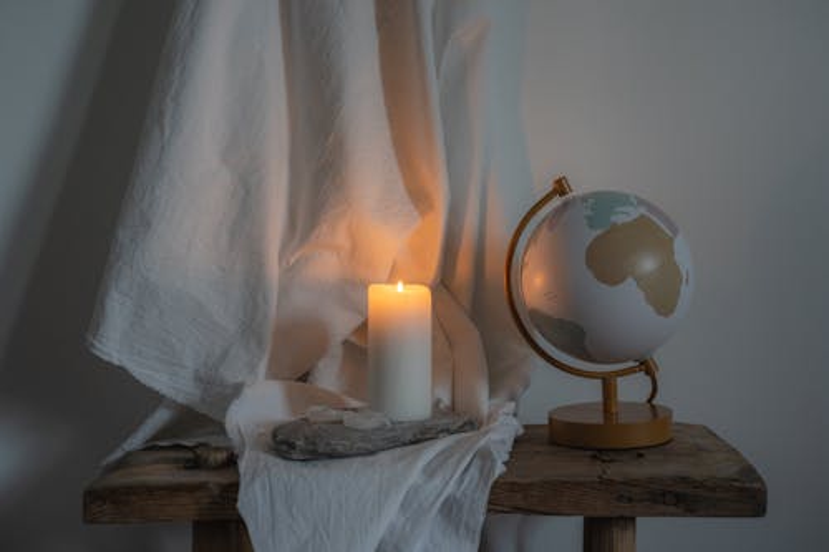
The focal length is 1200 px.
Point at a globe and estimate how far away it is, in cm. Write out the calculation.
Location: (604, 277)
Edges: (518, 274), (692, 282)
Apparent size = sqrt((692 - 518)**2 + (282 - 274)**2) = 174 px
True size ~ 19.2 cm
Depth = focal length * true size / apparent size = 1200 * 19.2 / 174 = 132.4 cm
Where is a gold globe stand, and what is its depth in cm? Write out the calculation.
Location: (605, 411)
Edges: (519, 222), (625, 448)
Apparent size = sqrt((625 - 519)**2 + (448 - 222)**2) = 250 px
True size ~ 28.2 cm
Depth = focal length * true size / apparent size = 1200 * 28.2 / 250 = 135.4 cm
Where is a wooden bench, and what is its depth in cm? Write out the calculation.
Location: (521, 489)
Edges: (83, 499), (760, 479)
Apparent size = sqrt((760 - 83)**2 + (499 - 479)**2) = 677 px
True size ~ 69.2 cm
Depth = focal length * true size / apparent size = 1200 * 69.2 / 677 = 122.7 cm
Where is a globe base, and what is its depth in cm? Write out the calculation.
Location: (610, 426)
Edges: (549, 426), (670, 425)
Apparent size = sqrt((670 - 549)**2 + (426 - 425)**2) = 121 px
True size ~ 13.7 cm
Depth = focal length * true size / apparent size = 1200 * 13.7 / 121 = 135.9 cm
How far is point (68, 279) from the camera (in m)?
1.586
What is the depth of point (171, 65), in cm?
140.9
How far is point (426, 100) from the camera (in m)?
1.448
